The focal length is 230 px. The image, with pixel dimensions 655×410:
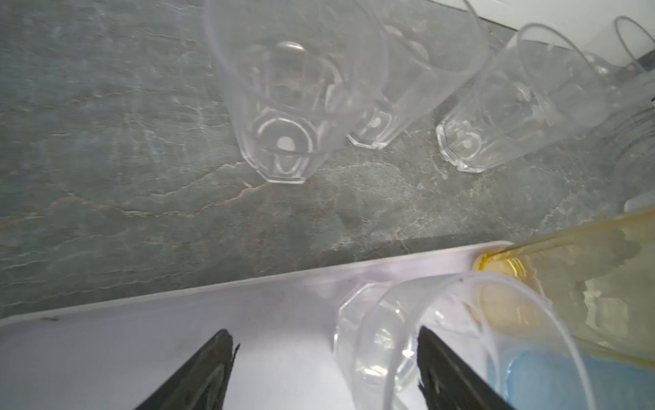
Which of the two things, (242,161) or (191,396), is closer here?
(191,396)

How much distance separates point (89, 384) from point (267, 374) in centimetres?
8.7

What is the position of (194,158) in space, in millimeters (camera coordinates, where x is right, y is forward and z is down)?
(-93, 163, -33)

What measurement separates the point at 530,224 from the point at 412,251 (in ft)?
0.495

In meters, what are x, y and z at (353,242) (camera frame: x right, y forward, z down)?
(0.022, 0.179, 0.025)

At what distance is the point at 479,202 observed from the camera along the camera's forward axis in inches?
9.01

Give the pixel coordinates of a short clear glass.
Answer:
[386,341]

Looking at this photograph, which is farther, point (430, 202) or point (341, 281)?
point (430, 202)

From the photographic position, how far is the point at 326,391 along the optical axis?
0.143 m

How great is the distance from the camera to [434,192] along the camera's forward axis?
21.6 centimetres

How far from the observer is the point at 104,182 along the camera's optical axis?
14.4 cm

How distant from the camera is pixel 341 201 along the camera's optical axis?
0.611ft

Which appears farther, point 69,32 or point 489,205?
point 489,205

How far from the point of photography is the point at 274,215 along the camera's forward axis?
0.550ft

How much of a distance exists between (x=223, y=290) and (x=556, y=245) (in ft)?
0.687

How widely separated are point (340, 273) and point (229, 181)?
0.101 meters

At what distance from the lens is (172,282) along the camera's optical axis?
5.45 inches

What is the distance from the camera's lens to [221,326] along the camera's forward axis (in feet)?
0.445
